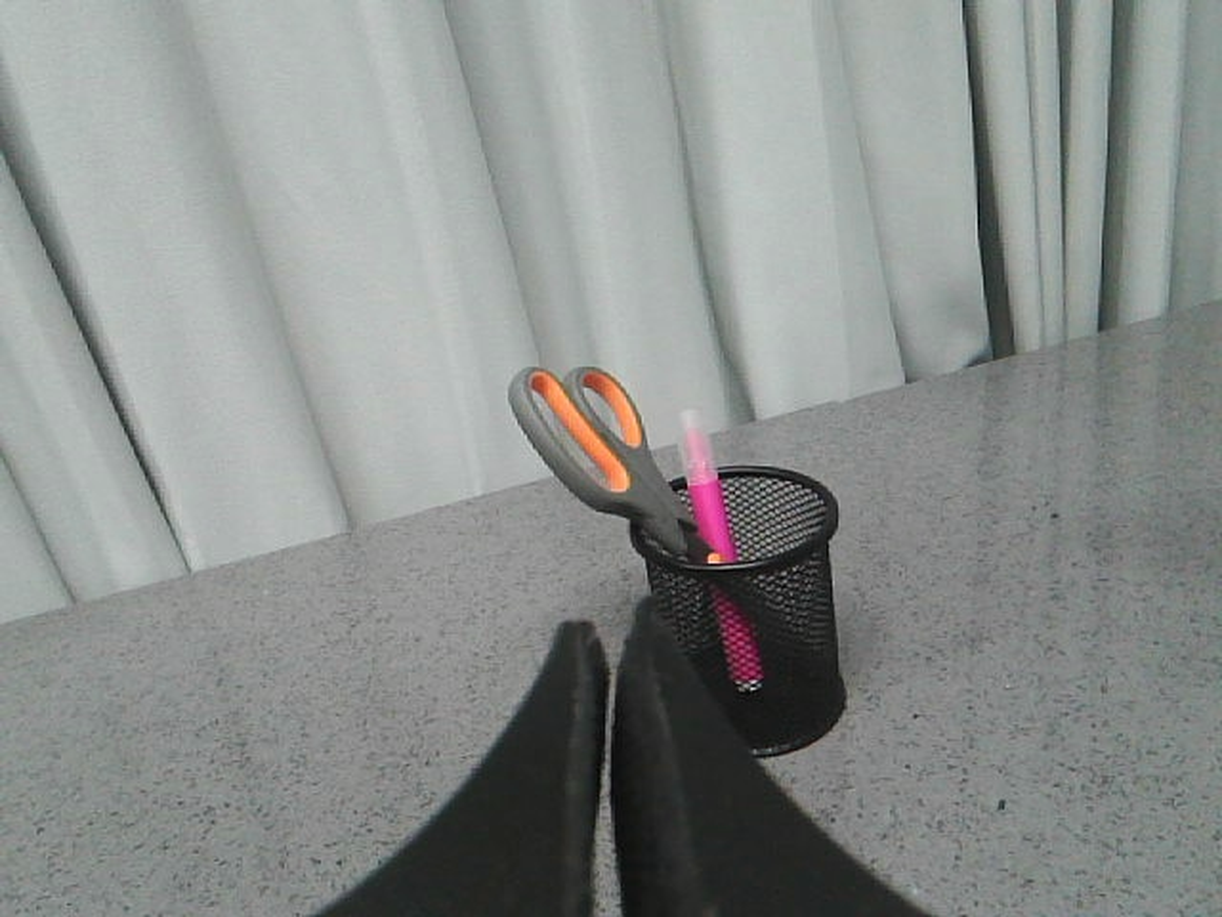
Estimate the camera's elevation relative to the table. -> 0.294 m.
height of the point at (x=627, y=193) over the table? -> 0.192 m.
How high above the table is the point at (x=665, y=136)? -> 0.222 m.
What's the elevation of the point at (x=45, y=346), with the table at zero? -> 0.172 m.
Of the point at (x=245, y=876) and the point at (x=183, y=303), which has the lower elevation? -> The point at (x=245, y=876).
